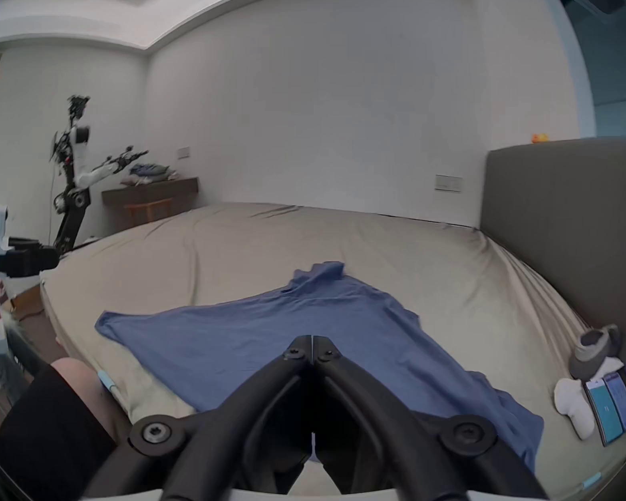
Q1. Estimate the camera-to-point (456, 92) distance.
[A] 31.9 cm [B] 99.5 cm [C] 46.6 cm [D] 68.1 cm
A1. B

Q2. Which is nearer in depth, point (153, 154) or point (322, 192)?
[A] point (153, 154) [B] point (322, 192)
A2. B

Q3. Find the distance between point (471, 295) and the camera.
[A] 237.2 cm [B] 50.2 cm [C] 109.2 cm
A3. B

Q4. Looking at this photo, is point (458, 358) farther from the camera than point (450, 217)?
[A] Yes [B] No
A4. B

